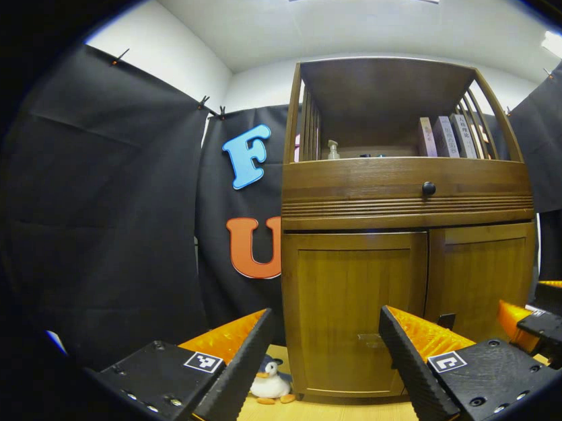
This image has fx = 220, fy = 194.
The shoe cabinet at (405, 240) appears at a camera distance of 33 cm.
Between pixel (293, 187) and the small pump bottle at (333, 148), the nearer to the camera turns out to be pixel (293, 187).
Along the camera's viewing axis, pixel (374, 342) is 33 cm out.
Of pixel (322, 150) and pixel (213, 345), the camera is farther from pixel (322, 150).
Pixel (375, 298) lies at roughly 34 cm from the camera.
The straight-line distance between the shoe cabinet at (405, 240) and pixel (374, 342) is 25 cm.
